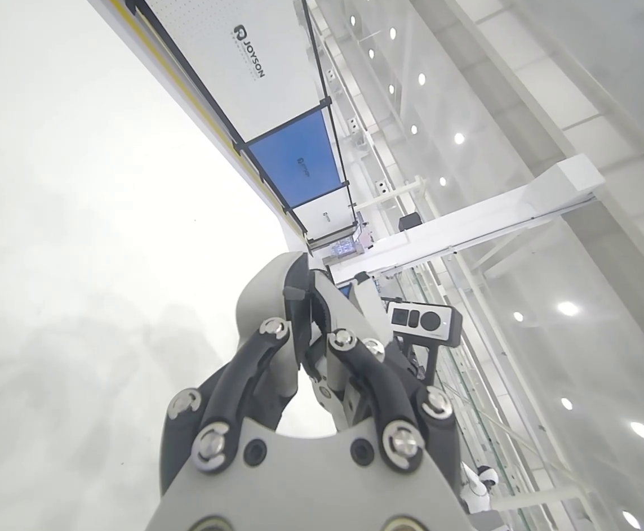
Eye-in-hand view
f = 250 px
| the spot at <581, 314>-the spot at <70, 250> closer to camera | the spot at <70, 250> |
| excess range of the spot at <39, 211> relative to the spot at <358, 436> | 0.072 m |
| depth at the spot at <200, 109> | 1.609 m |
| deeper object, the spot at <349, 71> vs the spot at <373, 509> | the spot at <349, 71> |
